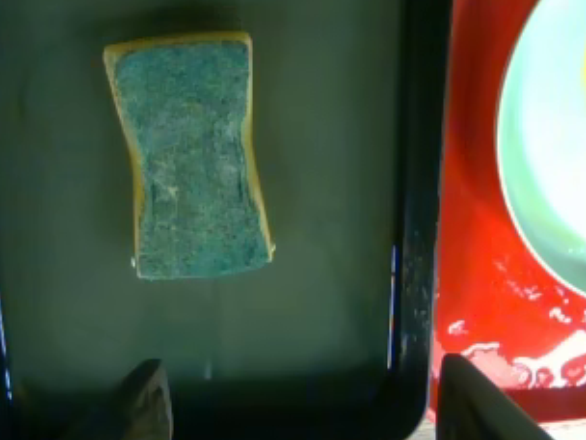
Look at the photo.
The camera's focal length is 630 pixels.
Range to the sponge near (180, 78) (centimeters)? 23.2 centimeters or so.
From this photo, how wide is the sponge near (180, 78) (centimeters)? 4.6 centimeters
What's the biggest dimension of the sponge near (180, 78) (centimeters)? Maybe 9.4 centimeters.
